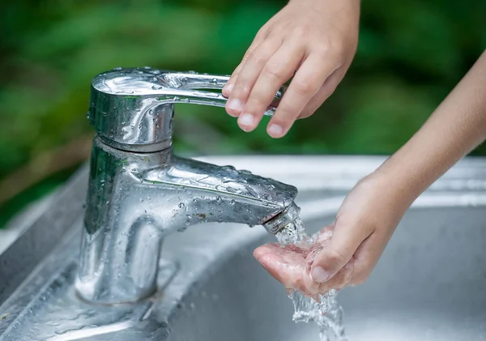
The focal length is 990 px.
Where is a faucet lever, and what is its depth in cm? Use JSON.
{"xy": [150, 104], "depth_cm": 55.8}
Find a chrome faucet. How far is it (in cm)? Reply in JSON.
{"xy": [158, 182], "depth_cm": 57.9}
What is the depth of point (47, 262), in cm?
65.9
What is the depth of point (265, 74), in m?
0.535
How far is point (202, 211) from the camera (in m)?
0.585
